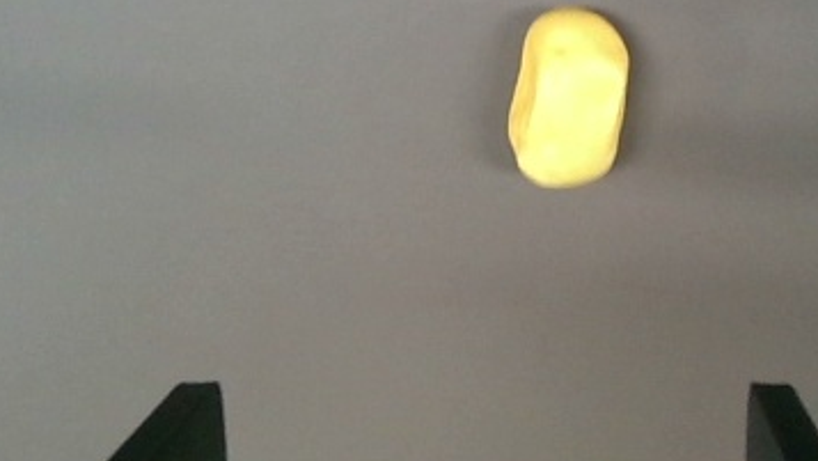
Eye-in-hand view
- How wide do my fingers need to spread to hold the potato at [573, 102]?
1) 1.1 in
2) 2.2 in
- 2) 2.2 in
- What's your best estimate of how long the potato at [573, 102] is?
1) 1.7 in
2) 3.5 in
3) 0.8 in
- 2) 3.5 in
